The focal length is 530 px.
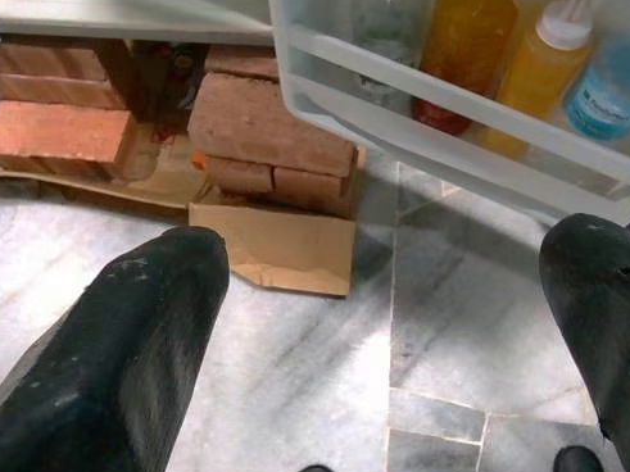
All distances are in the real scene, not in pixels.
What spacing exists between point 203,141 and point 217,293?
23.32 inches

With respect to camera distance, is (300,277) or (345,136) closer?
(345,136)

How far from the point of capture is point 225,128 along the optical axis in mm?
644

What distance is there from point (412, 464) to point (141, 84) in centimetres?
67.9

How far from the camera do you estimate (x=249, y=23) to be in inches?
24.99

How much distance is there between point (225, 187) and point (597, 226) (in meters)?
0.70

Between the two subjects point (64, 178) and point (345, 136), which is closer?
point (345, 136)

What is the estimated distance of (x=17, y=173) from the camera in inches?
30.76

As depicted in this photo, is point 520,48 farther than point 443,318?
No

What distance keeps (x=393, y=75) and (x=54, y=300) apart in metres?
0.61

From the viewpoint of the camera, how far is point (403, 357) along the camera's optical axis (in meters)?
0.72

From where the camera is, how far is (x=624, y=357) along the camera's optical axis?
0.07m

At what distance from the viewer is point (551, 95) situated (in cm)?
39.7

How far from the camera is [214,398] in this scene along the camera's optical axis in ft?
2.34

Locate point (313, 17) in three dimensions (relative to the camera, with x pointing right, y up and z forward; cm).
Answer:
(-0.1, 18.5, 43.6)

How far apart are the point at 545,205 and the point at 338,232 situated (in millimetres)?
333

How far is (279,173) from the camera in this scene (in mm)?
698

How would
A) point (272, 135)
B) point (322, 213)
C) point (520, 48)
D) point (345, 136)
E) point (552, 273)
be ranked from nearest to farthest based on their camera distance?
point (552, 273) < point (520, 48) < point (345, 136) < point (272, 135) < point (322, 213)

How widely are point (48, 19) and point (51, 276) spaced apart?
1.166 ft

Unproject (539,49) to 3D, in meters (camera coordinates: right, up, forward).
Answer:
(0.166, 0.139, 0.370)

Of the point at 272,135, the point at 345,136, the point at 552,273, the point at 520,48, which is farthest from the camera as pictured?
the point at 272,135

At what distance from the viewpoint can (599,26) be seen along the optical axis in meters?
0.35

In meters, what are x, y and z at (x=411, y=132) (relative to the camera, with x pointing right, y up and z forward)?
(0.086, 0.092, 0.455)
